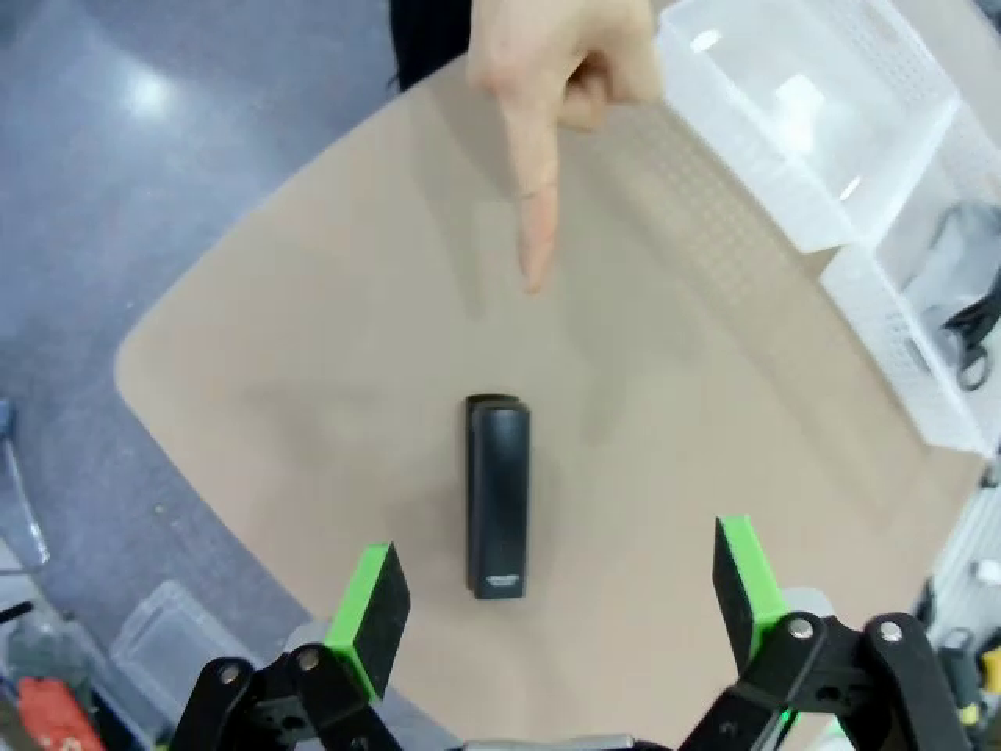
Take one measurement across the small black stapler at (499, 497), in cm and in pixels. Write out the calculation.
Physical size: about 3.4 cm
Edge pixels: (466, 497), (527, 497)
Size in pixels = 527 - 466 = 61 px
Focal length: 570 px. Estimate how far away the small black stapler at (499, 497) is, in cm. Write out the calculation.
Distance = focal length * physical size / size in pixels = 570 * 3.4 / 61 = 31.8 cm
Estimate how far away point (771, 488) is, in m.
0.374
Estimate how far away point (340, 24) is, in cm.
131.0
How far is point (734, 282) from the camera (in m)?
0.382
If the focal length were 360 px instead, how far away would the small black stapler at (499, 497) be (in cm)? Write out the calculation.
Distance = focal length * physical size / size in pixels = 360 * 3.4 / 61 = 20.1 cm
